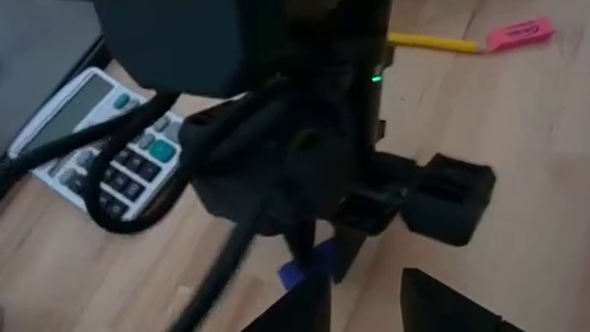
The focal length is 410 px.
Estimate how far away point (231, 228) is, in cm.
32.8
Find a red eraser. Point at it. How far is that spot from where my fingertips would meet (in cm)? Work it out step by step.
Where the fingertips would meet: pixel (372, 292), depth ≈ 11.0 cm
Red eraser: pixel (532, 32), depth ≈ 33.6 cm
Ahead = object depth - fingertip depth = 33.6 - 11.0 = 22.6 cm
Right of the fingertips ≈ 15.3 cm
Down from the fingertips ≈ -17.4 cm
Straight-line distance = √(ahead² + right² + down²) = √(22.6² + 15.3² + (-17.4)²) = 32.4 cm
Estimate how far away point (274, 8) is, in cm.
11.7
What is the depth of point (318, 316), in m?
0.078
